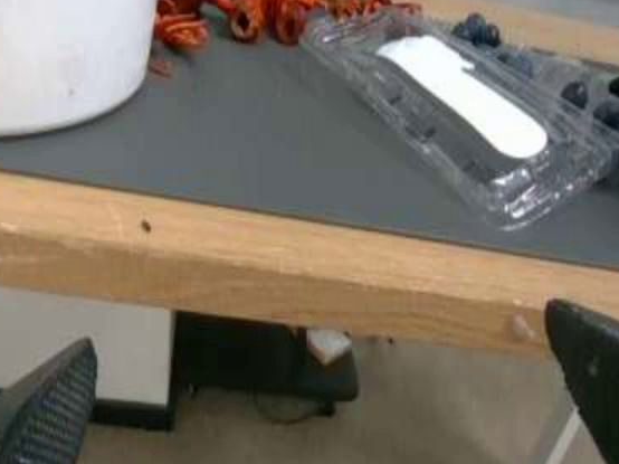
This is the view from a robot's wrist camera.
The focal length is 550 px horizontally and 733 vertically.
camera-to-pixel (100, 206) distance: 0.231 meters.
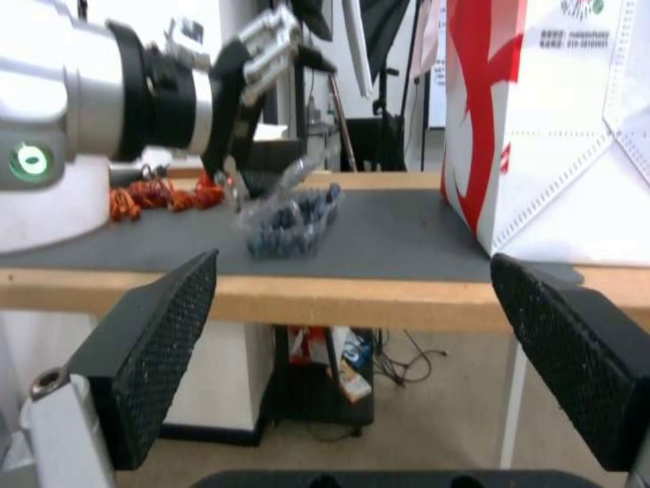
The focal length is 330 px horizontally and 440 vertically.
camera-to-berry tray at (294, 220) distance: 0.402 meters.
